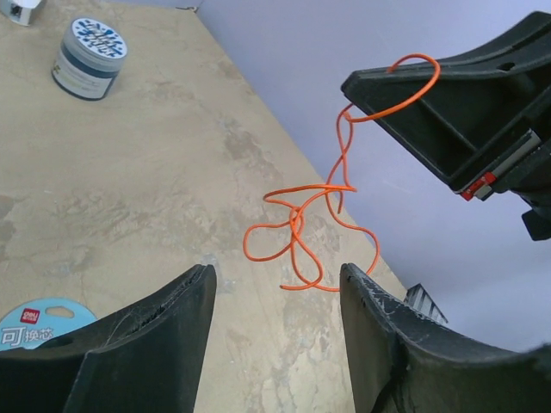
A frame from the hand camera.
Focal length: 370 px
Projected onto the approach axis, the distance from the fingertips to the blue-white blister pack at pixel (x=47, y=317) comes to 6 cm.
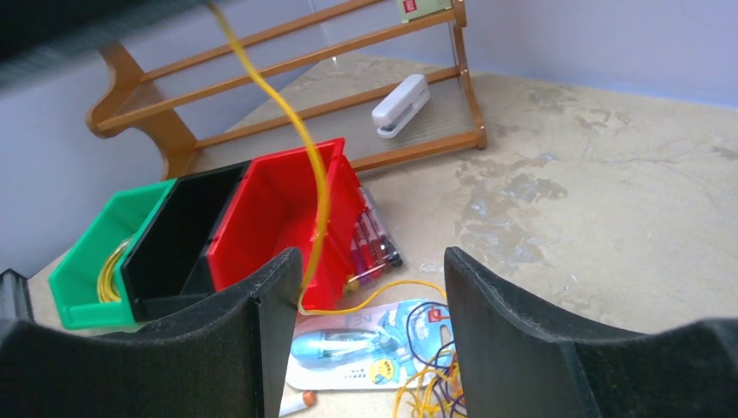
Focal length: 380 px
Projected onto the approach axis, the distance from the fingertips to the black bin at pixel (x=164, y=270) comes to 14 cm.
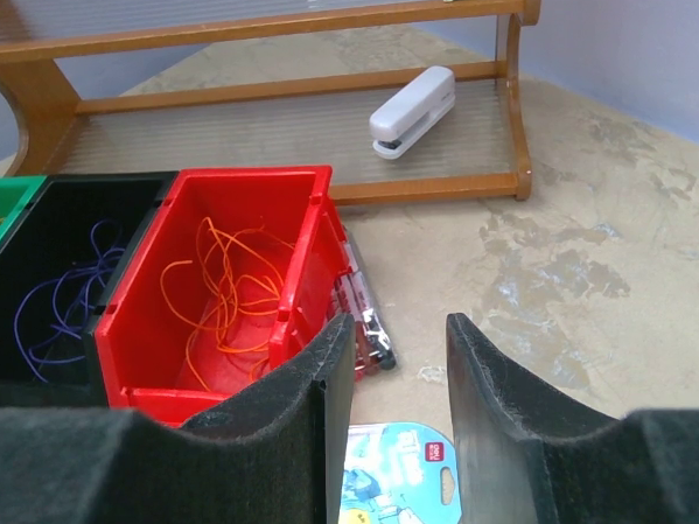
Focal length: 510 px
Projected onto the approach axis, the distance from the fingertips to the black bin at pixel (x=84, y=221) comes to 21 cm.
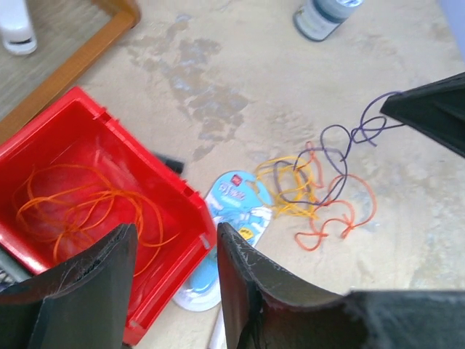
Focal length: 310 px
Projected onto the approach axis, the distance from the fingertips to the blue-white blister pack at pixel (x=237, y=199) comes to 15 cm.
